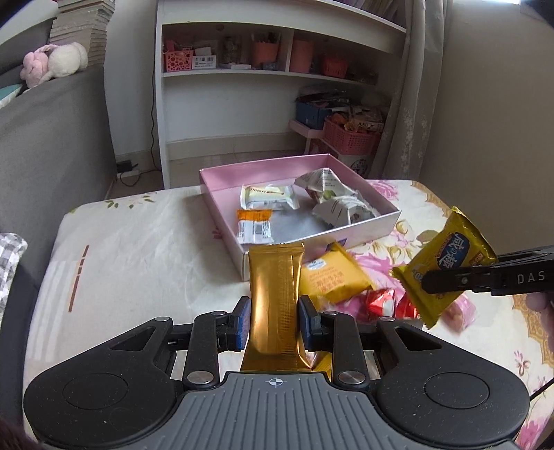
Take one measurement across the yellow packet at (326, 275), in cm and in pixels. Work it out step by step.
Real size ≈ 5.3 cm
Endpoints: (315, 260), (344, 300)
Apparent size = √((344 - 315)² + (300 - 260)²) = 49 px
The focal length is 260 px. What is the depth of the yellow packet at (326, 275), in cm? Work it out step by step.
Distance = focal length × real size / apparent size = 260 × 5.3 / 49 = 28.1 cm
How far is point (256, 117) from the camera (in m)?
1.16
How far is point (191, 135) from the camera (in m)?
1.10
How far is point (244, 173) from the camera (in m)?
0.42
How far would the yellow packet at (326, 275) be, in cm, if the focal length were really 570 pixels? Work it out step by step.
Distance = focal length × real size / apparent size = 570 × 5.3 / 49 = 61.7 cm
